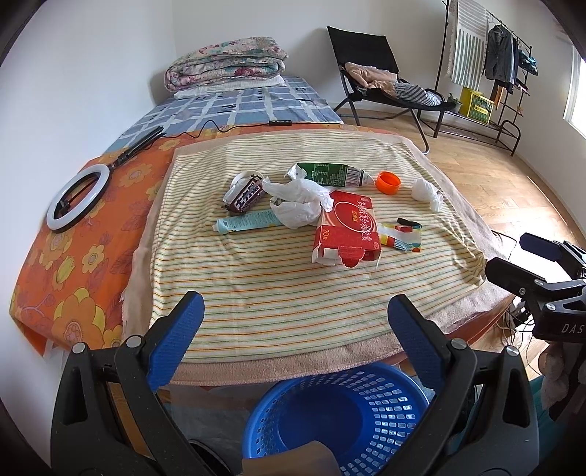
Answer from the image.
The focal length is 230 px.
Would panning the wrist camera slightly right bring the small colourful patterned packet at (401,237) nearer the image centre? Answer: yes
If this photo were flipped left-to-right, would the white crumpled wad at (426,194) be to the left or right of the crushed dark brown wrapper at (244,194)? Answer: left
